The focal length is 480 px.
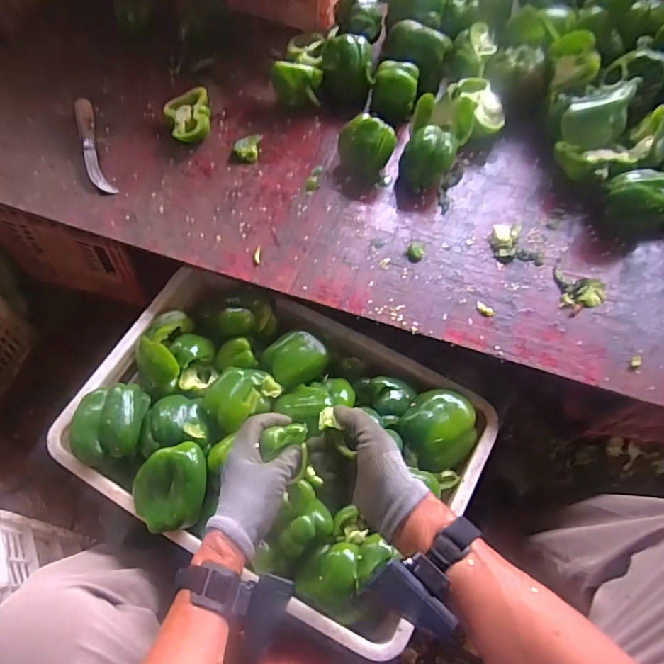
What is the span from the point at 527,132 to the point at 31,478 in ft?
3.503

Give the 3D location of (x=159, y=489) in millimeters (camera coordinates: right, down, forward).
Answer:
(-211, 192, 547)

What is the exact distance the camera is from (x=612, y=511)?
24.57 inches

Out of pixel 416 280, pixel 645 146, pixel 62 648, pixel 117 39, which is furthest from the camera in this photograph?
pixel 117 39

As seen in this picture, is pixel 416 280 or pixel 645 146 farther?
pixel 645 146

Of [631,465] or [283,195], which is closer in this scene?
[283,195]

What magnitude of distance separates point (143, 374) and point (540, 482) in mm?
711

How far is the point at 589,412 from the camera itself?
3.148ft

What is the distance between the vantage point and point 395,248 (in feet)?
2.361

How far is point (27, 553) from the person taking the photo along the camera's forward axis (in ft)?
1.913

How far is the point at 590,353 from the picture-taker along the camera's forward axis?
2.152 ft

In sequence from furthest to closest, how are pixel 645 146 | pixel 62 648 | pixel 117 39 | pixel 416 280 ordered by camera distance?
1. pixel 117 39
2. pixel 645 146
3. pixel 416 280
4. pixel 62 648

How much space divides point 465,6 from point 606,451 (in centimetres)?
82.0

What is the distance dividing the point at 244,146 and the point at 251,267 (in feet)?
0.754

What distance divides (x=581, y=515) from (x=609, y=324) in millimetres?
255

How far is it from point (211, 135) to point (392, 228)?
0.337 meters

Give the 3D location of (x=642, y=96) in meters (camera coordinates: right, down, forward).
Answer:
(0.449, -0.337, 0.816)

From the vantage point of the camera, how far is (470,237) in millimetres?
740

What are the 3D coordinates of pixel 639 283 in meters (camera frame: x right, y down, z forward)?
(0.410, -0.057, 0.717)

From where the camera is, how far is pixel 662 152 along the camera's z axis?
0.760m

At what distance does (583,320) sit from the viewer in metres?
0.683

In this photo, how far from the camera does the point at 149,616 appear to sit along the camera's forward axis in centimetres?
45.0

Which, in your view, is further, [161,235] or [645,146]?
[645,146]
